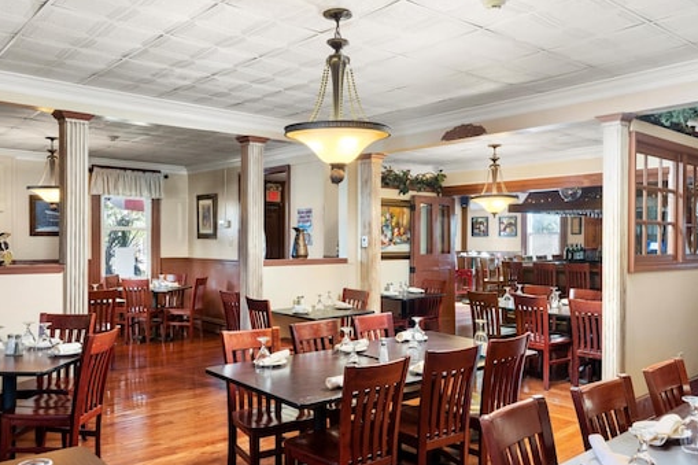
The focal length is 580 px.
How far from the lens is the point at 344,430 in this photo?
246cm

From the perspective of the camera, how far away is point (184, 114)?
5728 millimetres

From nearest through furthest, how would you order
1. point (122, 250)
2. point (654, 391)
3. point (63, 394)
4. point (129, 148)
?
point (654, 391) → point (63, 394) → point (129, 148) → point (122, 250)

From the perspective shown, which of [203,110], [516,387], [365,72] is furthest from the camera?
[203,110]

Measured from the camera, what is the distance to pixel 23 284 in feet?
15.4

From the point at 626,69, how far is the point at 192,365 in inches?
203

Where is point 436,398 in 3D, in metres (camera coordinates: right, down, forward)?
(0.43, 0.81, 2.83)

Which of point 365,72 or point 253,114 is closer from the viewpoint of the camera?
point 365,72

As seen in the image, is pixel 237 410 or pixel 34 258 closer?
pixel 237 410

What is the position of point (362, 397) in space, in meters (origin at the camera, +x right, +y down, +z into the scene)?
(0.06, 0.71, 2.49)

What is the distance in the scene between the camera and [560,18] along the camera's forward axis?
3.47 meters

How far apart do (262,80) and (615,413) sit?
12.2 feet

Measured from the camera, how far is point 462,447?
3.01 meters

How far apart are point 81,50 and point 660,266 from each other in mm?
4938

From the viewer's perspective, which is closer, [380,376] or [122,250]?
[380,376]

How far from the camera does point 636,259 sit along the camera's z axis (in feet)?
15.8

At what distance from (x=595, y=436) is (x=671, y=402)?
41.8 inches

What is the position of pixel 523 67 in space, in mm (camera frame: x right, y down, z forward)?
(1311, -1237, 4407)

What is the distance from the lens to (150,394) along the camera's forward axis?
5.27m

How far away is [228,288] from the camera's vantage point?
28.7 ft

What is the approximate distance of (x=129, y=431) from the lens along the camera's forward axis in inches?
167

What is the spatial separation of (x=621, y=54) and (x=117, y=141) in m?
5.92

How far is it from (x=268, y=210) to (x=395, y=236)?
218 cm
